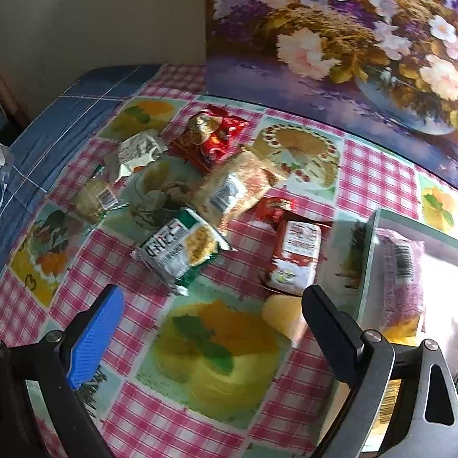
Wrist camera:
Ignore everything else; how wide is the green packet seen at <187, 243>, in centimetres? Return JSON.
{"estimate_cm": 7}
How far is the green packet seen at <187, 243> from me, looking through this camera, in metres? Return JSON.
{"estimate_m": 0.21}
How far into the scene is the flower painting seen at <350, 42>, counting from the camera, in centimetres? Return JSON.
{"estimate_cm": 19}
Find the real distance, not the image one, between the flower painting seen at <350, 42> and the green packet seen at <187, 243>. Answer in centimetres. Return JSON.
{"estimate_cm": 32}
